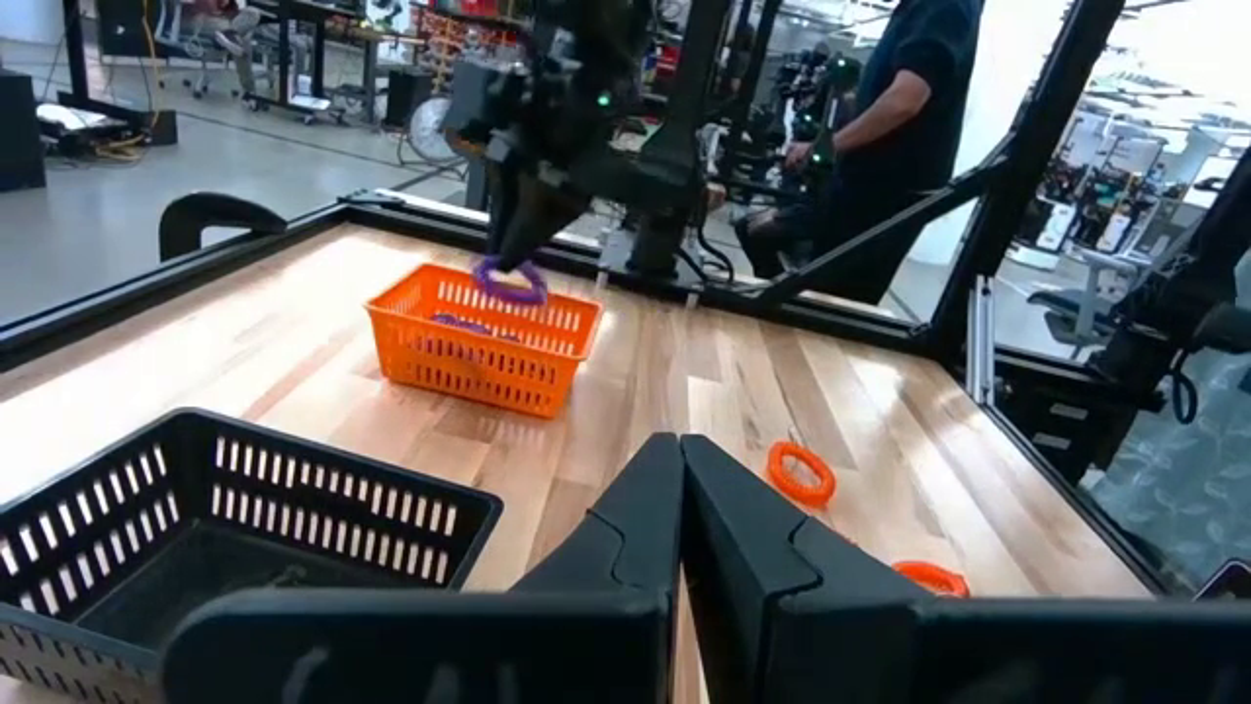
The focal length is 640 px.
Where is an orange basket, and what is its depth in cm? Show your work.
Position in the image: (511, 370)
Edges: (370, 312), (579, 362)
Size in the image = √((579 - 370)² + (362 - 312)²) = 215 px
Physical size ≈ 14.2 cm
Depth = focal length × physical size / size in the image = 640 × 14.2 / 215 = 42.3 cm
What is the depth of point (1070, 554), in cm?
44.1
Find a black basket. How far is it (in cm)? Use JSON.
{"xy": [219, 507], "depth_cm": 29.2}
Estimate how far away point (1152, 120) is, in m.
2.865
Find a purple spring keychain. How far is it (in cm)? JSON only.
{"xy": [522, 294], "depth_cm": 49.7}
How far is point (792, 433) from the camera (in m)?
0.517
